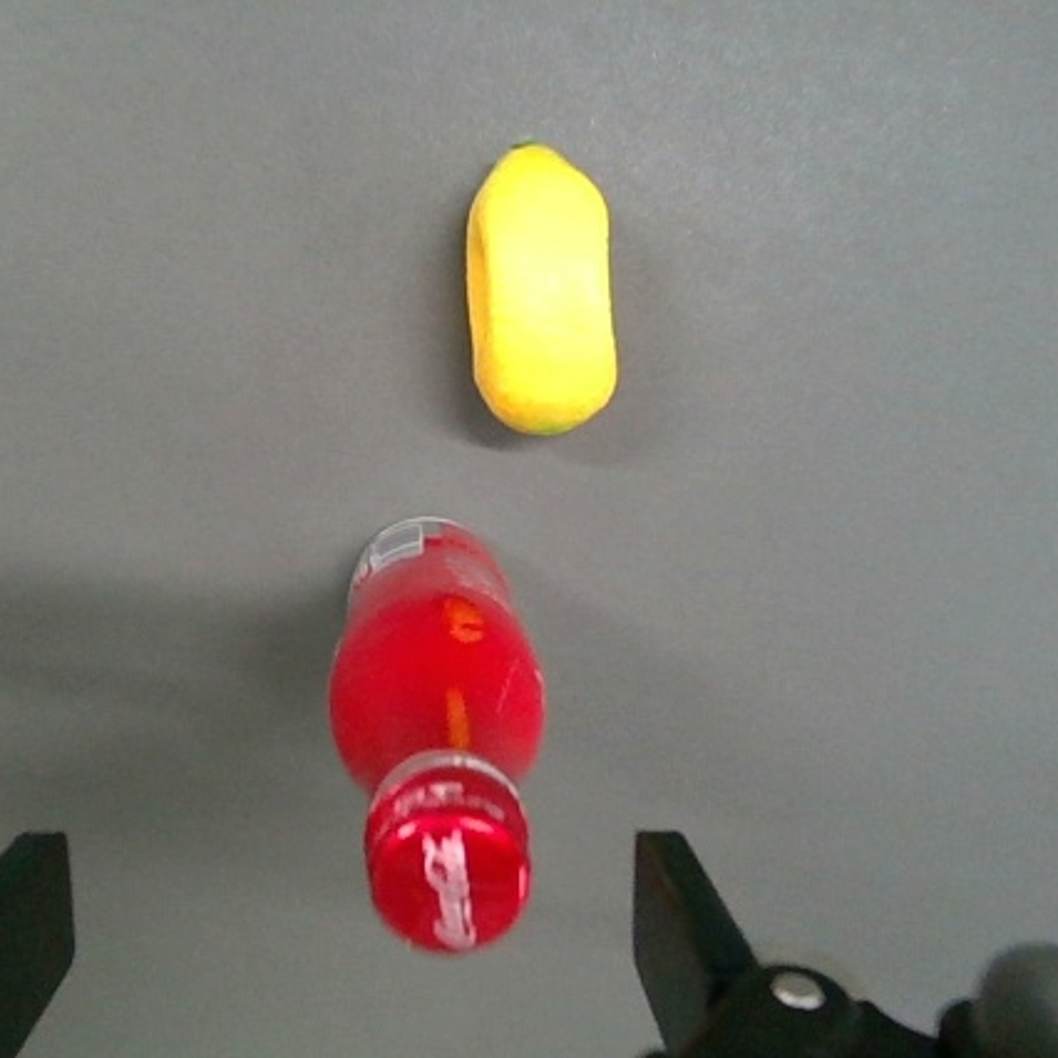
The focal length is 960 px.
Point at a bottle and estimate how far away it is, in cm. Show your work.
Pixel: (435, 684)
Endpoints: (334, 735), (540, 735)
Apparent span = 540 − 334 = 206 px
Physical span ≈ 4.6 cm
Depth = focal length × physical span / apparent span = 960 × 4.6 / 206 = 21.4 cm
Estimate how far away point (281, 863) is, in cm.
35.2
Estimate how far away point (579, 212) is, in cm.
27.0
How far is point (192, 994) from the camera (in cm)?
36.2
